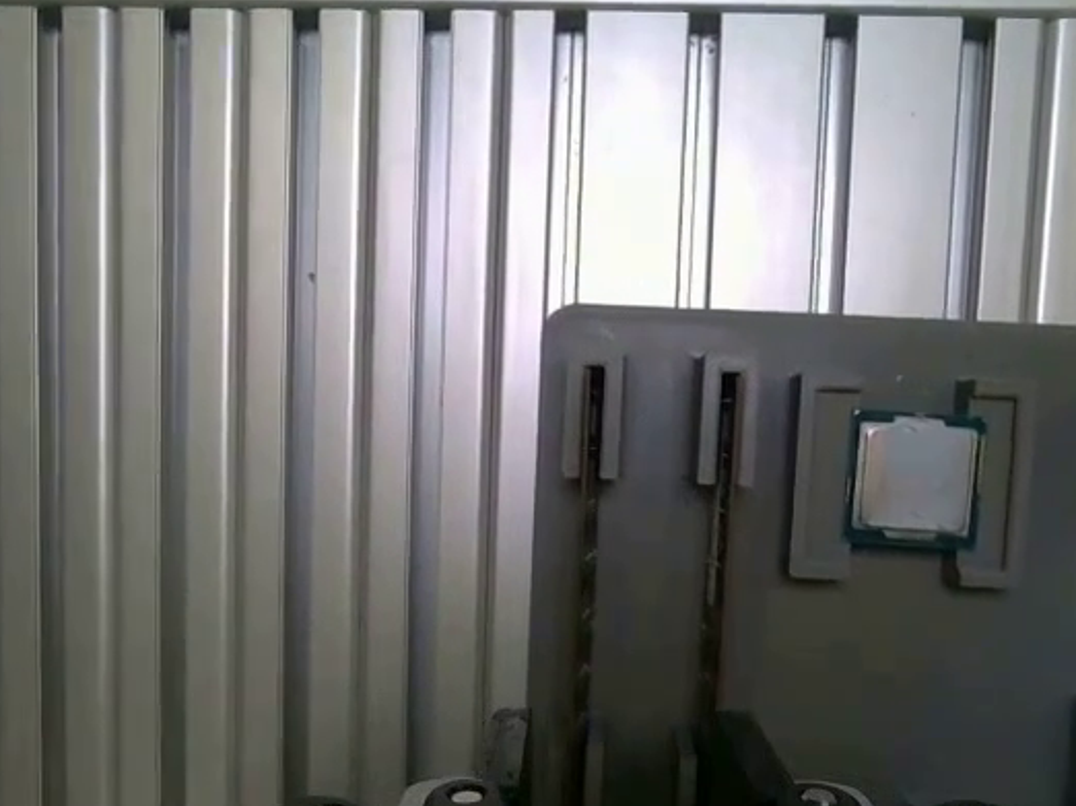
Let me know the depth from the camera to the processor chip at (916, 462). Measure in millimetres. 220 millimetres or so.
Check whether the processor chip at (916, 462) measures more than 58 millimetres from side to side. no
